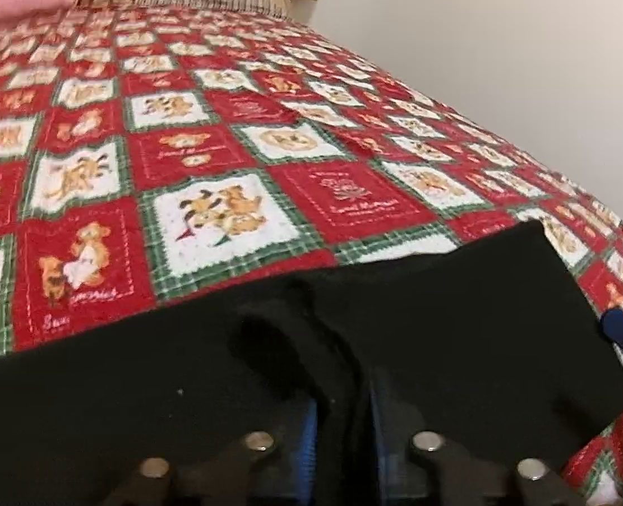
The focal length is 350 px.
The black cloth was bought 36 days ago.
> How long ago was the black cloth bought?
The black cloth was bought 36 days ago.
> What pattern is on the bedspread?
Patchwork squares with teddy bears
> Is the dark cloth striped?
No, it's plain.
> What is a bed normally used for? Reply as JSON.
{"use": "sleeping"}
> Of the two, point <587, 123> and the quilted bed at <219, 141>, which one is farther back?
Point <587, 123>
